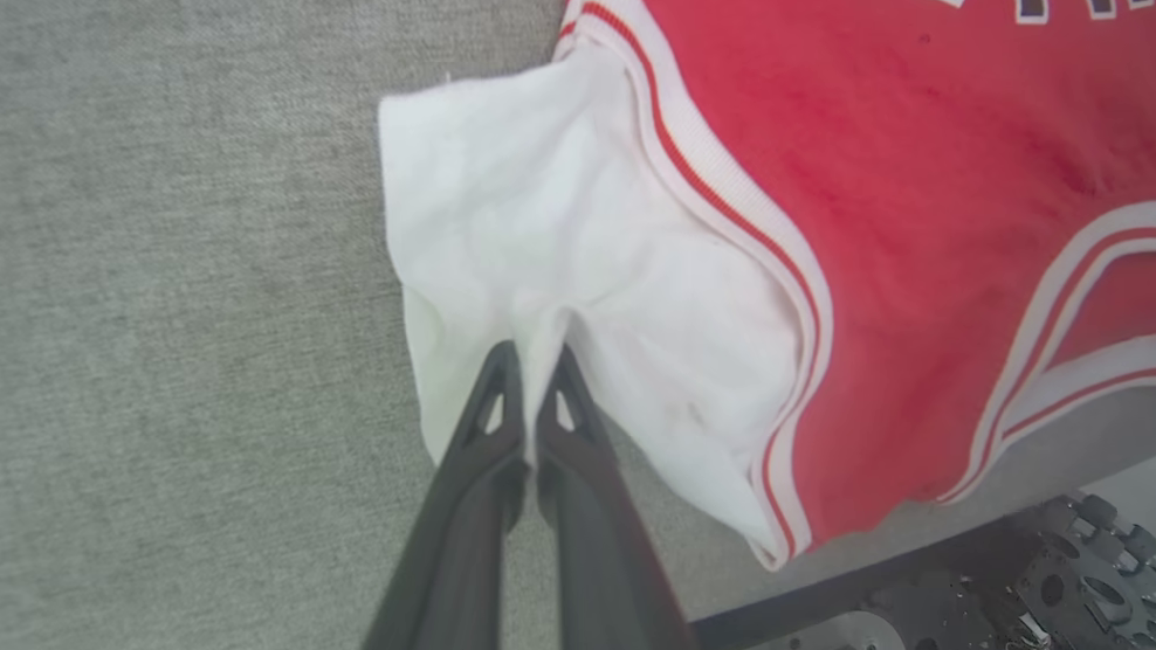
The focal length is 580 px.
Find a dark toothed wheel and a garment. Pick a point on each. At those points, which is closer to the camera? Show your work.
Dark toothed wheel: pixel (1135, 586), depth ≈ 42.2 cm
Garment: pixel (963, 103), depth ≈ 16.5 cm
Depths: 16.5 < 42.2
Closer: garment
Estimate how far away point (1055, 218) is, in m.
0.175
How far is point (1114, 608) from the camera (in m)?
0.439
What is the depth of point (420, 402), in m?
0.135
